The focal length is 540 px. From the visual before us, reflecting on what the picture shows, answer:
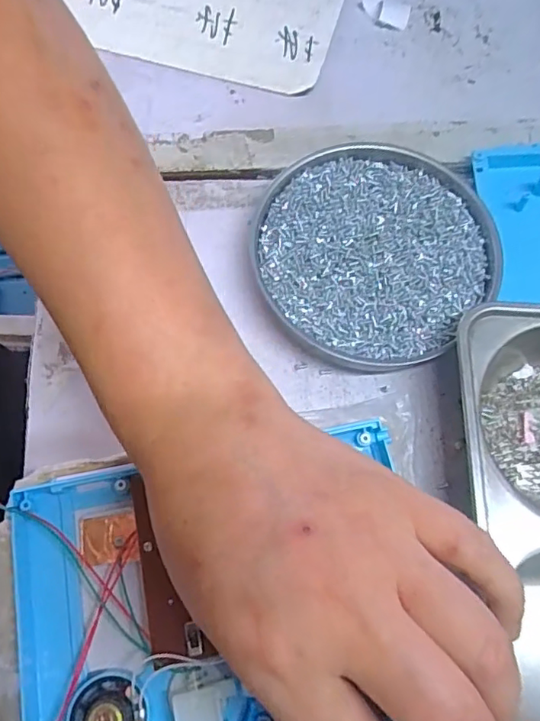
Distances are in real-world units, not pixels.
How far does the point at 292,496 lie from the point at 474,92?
325 mm

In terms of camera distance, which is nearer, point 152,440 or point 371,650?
point 371,650

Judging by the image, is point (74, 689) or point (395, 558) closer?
point (395, 558)

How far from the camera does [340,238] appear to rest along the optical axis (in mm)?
315

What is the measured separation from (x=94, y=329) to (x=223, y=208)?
174mm

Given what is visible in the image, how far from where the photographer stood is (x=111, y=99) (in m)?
0.204

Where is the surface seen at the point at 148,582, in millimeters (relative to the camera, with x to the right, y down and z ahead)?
(-50, 92, 224)

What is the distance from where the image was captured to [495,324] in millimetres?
271

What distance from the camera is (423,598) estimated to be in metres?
0.152

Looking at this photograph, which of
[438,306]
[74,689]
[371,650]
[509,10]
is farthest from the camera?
[509,10]

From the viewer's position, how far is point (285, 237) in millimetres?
310

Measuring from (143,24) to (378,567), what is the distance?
38.4 cm

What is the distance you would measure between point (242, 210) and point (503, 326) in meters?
0.165

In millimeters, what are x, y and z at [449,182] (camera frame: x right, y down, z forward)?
(106, -105, 320)

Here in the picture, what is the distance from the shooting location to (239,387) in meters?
0.190

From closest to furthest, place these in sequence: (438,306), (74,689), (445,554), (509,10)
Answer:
(445,554)
(74,689)
(438,306)
(509,10)

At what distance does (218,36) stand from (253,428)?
312mm

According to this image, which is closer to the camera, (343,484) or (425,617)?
(425,617)

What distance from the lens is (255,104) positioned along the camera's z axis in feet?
1.170

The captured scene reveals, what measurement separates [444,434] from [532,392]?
0.175ft

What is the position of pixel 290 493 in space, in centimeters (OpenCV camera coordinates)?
(0.7, 4.1, 16.9)

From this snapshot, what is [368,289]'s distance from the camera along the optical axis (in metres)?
0.305

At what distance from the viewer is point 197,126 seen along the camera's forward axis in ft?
1.132
